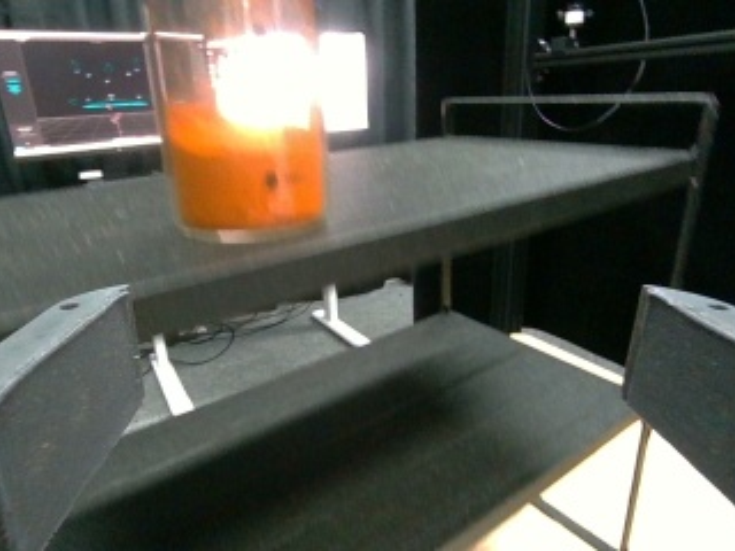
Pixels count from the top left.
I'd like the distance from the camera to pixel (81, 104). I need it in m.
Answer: 1.841m
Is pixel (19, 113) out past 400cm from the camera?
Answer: no
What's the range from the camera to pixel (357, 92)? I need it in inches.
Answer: 82.7in
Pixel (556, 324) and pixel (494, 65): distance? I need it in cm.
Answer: 74.0cm
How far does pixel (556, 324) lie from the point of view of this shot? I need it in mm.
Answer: 1403mm
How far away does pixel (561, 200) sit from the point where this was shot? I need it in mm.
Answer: 242mm
